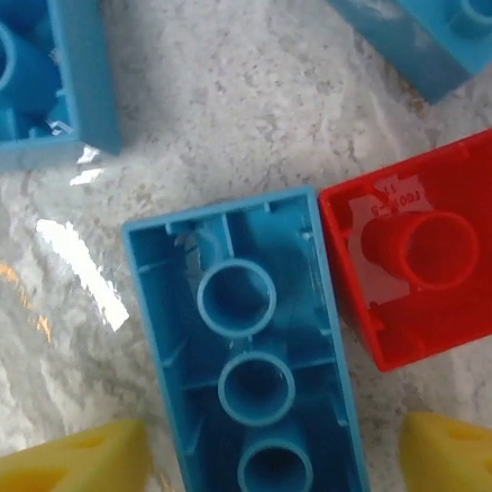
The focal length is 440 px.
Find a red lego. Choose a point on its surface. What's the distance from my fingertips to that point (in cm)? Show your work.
Where the fingertips would meet: at (273, 436), depth ~ 9.3 cm
Red lego: at (440, 263), depth ~ 7.6 cm
Ahead = object depth - fingertip depth = 7.6 - 9.3 = -1.7 cm
Right of the fingertips ~ 2.9 cm
Down from the fingertips ~ -3.7 cm
Distance = sqrt(ahead**2 + right**2 + down**2) = sqrt((-1.7)**2 + 2.9**2 + (-3.7)**2) = 5.0 cm
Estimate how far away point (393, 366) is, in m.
0.071
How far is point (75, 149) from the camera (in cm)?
7.7
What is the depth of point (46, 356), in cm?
9.7
